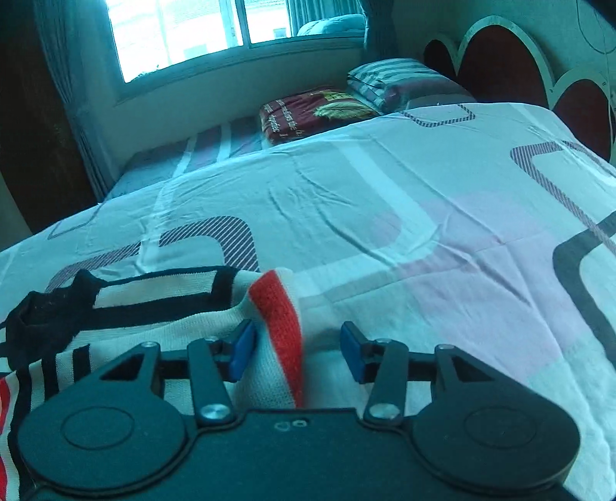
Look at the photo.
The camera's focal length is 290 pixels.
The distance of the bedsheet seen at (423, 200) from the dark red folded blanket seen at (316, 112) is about 100.7 cm.
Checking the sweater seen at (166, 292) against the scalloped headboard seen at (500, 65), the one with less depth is the sweater.
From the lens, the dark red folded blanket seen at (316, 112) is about 106.7 cm away.
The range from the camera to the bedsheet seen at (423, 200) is 23.3 cm.
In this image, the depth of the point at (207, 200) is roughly 29.2 cm.
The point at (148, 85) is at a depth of 131.5 cm.
